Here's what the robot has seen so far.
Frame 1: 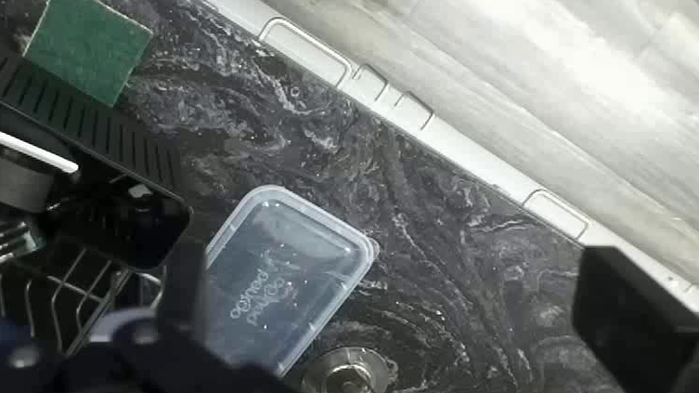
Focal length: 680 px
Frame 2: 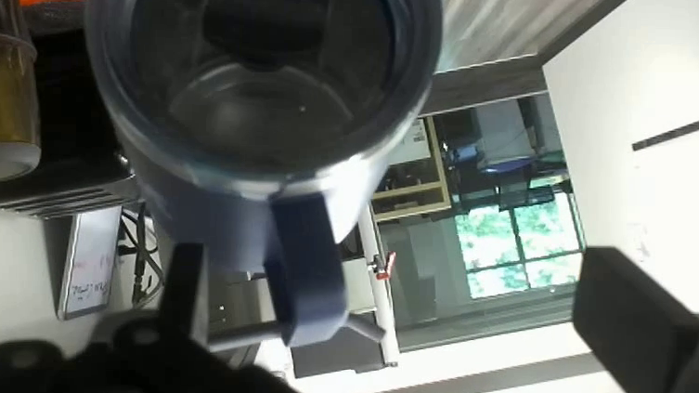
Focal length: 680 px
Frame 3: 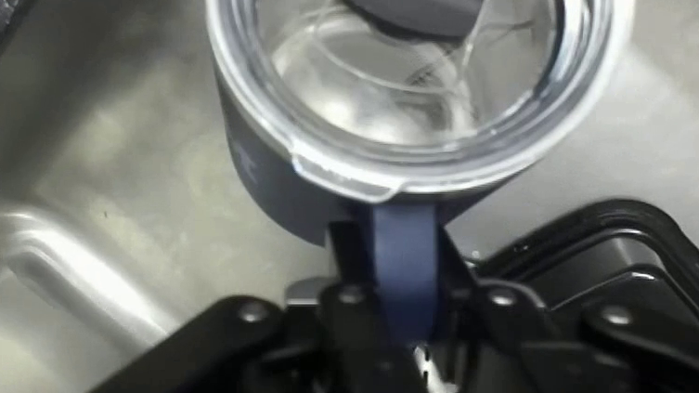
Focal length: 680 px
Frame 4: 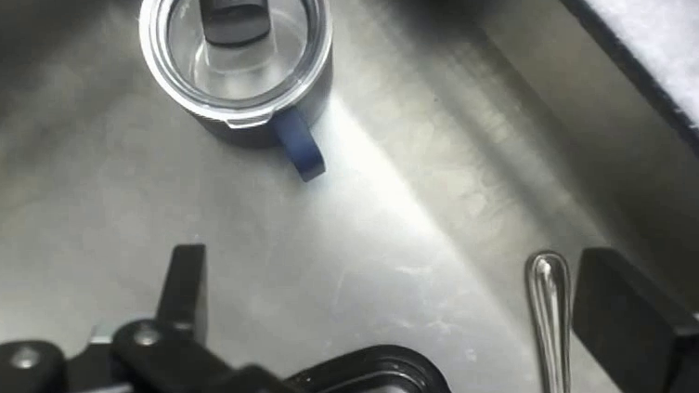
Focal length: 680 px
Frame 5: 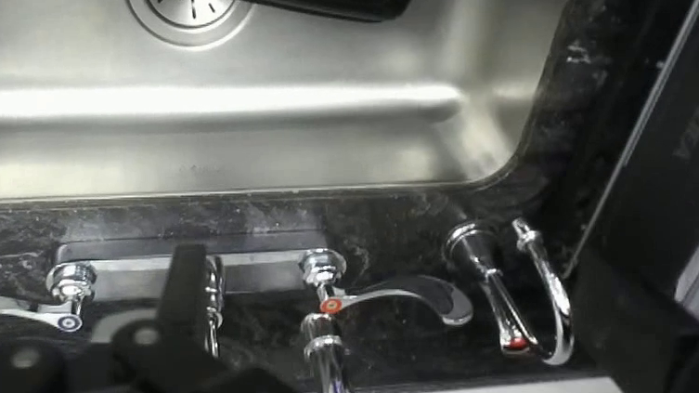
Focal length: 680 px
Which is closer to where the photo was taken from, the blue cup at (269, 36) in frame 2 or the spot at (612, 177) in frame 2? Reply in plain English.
The closer one is the blue cup at (269, 36) in frame 2.
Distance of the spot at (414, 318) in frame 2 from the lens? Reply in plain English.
About 6337 mm from the camera.
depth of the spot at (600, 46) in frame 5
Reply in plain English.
539 mm.
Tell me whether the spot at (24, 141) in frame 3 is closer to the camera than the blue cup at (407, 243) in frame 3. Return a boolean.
False
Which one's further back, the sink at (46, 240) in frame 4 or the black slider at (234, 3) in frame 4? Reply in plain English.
The sink is farther.
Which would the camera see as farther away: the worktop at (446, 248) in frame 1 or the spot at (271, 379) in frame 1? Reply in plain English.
The worktop at (446, 248) in frame 1, I'd say.
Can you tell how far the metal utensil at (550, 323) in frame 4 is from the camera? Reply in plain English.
Somewhere near 389 mm.
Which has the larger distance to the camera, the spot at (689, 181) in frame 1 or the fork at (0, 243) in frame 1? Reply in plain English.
The spot at (689, 181) in frame 1 sits farther back.
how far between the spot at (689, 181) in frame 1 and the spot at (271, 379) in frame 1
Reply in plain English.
They're about 2290 mm apart.
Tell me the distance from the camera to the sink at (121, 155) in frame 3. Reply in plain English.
Its depth is about 413 mm.
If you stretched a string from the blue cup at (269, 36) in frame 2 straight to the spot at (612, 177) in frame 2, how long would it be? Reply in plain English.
Around 5161 mm, point to point.
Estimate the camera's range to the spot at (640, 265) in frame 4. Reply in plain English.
Its depth is about 390 mm.
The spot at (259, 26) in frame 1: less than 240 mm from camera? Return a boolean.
False
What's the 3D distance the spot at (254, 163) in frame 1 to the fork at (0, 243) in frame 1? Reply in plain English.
About 262 mm, straight-line.
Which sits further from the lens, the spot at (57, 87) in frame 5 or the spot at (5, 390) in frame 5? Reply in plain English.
That would be the spot at (57, 87) in frame 5.
